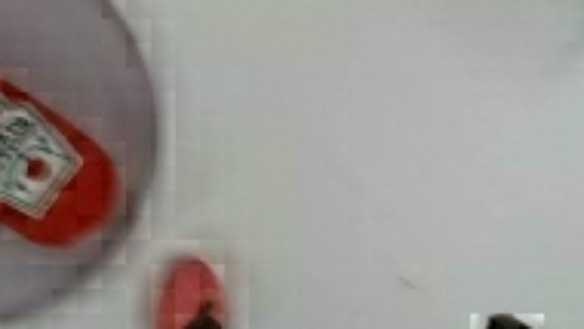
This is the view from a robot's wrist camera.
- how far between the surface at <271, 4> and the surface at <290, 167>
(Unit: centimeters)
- about 10.0cm
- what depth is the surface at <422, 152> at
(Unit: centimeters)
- about 59.6cm
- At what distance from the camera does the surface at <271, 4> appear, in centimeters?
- about 58.3cm
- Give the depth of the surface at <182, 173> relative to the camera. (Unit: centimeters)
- about 57.2cm
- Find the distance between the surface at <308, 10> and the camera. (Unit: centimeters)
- about 58.6cm
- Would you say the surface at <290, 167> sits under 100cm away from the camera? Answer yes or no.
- yes
